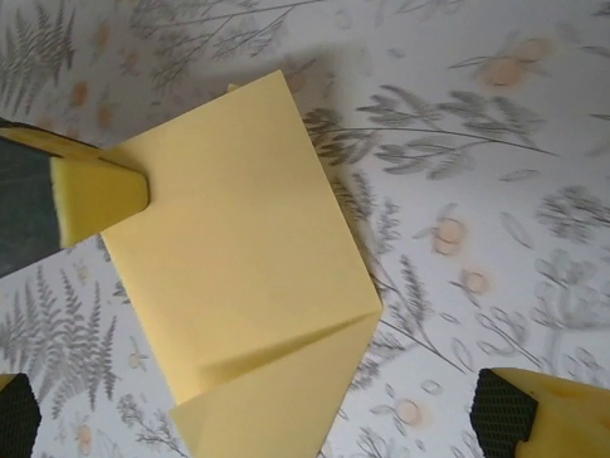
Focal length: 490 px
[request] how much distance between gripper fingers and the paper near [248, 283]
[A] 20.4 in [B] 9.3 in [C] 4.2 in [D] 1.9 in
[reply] [C] 4.2 in
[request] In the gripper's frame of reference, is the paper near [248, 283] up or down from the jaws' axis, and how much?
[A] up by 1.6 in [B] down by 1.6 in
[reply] [B] down by 1.6 in
